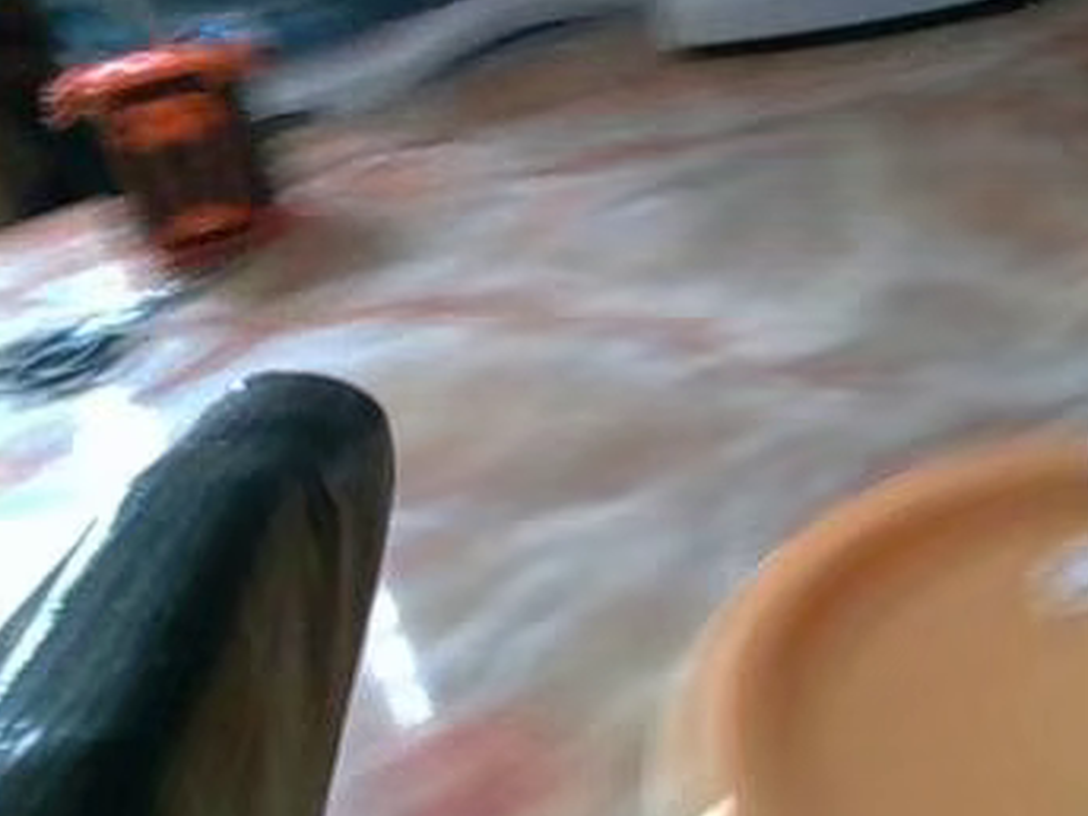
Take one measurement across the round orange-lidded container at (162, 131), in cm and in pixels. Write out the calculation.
Real span ≈ 10.3 cm
Opposite edges: (146, 48), (190, 269)
Apparent span = √((190 − 146)² + (269 − 48)²) = 225 px
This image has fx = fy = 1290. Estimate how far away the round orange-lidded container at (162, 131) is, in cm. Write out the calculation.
Distance = focal length × real span / apparent span = 1290 × 10.3 / 225 = 59.1 cm
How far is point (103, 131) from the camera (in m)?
0.586
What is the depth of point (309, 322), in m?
0.512
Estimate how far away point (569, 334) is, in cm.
45.9
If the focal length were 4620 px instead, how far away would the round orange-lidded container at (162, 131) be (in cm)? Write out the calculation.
Distance = focal length × real span / apparent span = 4620 × 10.3 / 225 = 211.5 cm
